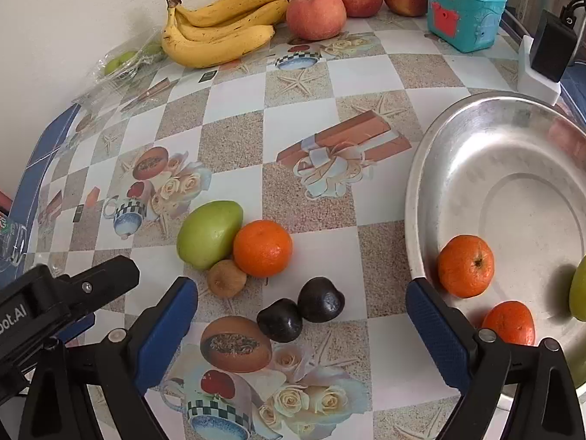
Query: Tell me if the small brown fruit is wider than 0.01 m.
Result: Yes
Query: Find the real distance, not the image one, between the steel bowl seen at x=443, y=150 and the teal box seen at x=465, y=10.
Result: Approximately 0.181 m
